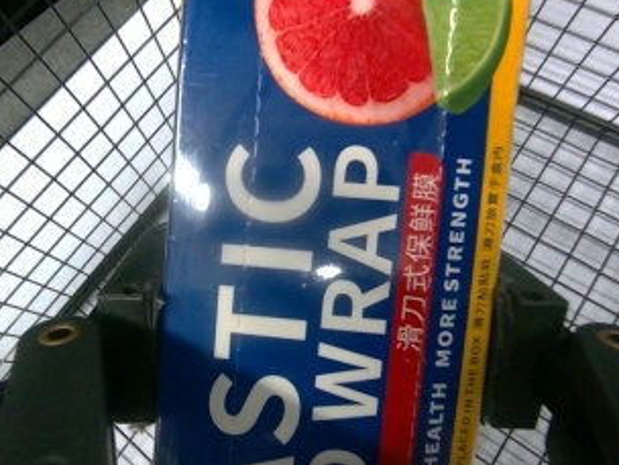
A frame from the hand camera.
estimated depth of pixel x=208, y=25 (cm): 6
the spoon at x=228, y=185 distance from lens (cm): not in this picture
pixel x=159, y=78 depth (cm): 24
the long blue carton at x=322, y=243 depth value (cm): 7
